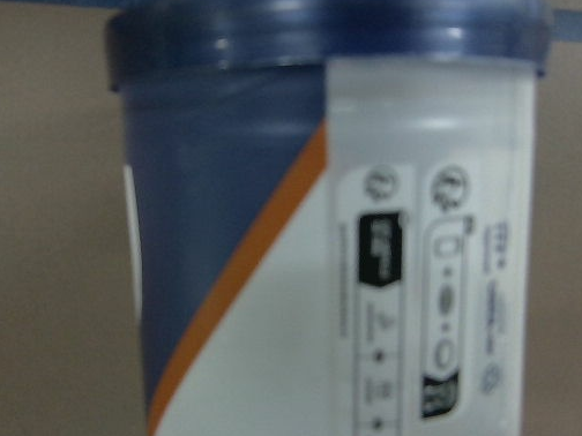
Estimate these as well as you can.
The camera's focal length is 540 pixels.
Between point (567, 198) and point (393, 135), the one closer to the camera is point (393, 135).
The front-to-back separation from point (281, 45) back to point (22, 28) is seven centimetres.
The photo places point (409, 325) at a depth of eight centimetres.
